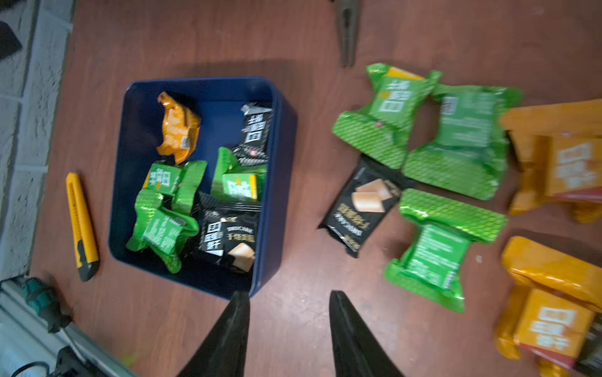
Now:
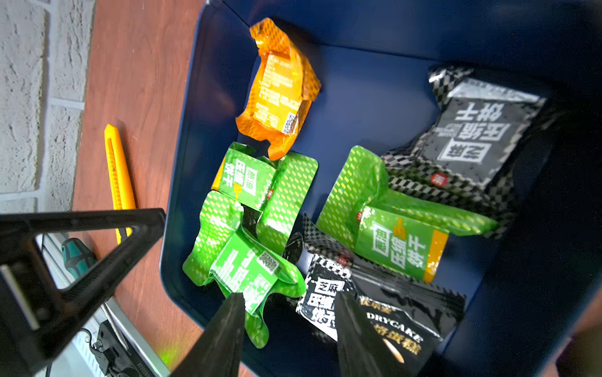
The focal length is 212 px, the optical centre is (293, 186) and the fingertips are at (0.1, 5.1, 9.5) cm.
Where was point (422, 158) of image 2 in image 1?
[242, 144]
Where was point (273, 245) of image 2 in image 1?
[182, 212]
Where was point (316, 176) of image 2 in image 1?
[206, 169]
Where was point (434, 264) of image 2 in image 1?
[254, 193]
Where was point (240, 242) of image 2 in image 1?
[160, 213]
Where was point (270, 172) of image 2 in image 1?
[178, 172]
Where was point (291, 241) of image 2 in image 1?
[194, 210]
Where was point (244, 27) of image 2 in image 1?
[156, 97]
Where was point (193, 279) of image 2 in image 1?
[133, 248]
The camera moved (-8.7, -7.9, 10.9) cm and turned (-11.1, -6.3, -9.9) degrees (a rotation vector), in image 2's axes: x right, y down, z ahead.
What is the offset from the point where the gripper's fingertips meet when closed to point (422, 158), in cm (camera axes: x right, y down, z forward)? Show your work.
Same point in image 1: (242, 144)
Lens distortion: small
With the camera's turn undone = (242, 144) rotated by (11.1, 6.3, 9.9) degrees = (276, 94)
Disparity in x = 276 - 422 = -146 px
Pixels from centre = 276 - 293 = -17 px
Depth = (focal length · move right - pixels from centre · move ahead) / disparity = (212 · (-8.7) - (-17) · 10.9) / (-146) = (-1844.4 - (-185.3)) / (-146) = -1659.1 / (-146) = 11.4 cm
Right of the camera = (x - centre x) · depth / focal length = (422 - 293) · 11.4 / 212 = 6.9 cm
Down from the camera = (y - centre y) · depth / focal length = (158 - 186) · 11.4 / 212 = -1.5 cm
Offset = (right, down, depth) - fingertips = (6.9, -1.5, 11.4) - (0.1, 5.1, 9.5) = (6.8, -6.6, 1.9) cm
Between the fingers? no
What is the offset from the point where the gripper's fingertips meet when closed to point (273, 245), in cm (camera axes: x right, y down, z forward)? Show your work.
Same point in image 1: (182, 212)
Lens distortion: small
With the camera's turn undone = (182, 212) rotated by (11.1, 6.3, 9.9) degrees = (211, 154)
Disparity in y = 154 - 245 = -91 px
Pixels from centre = 154 - 186 = -32 px
Depth = (focal length · move down - pixels from centre · move ahead) / disparity = (212 · (-7.9) - (-32) · 10.9) / (-91) = (-1674.8 - (-348.8)) / (-91) = -1326 / (-91) = 14.6 cm
Right of the camera ≈ -1.4 cm
Down from the camera ≈ 3.8 cm
Offset = (right, down, depth) - fingertips = (-1.4, 3.8, 14.6) - (0.1, 5.1, 9.5) = (-1.5, -1.3, 5.1) cm
Between the fingers? no
